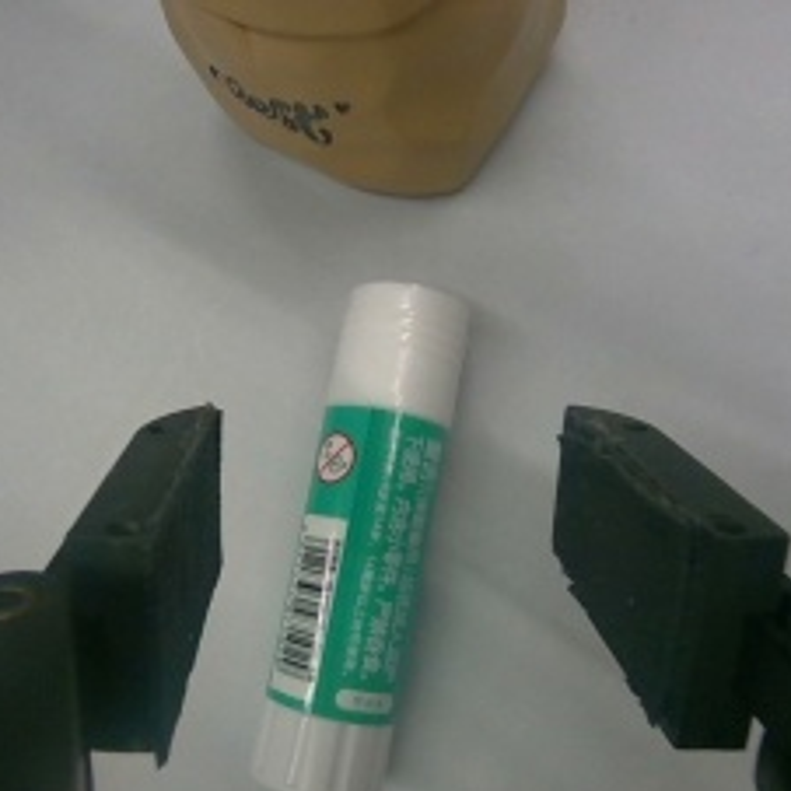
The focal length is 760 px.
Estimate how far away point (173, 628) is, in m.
0.08
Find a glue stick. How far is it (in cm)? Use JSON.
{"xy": [337, 663], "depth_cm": 13.2}
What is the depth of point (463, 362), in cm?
16.6
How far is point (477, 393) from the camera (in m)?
0.16
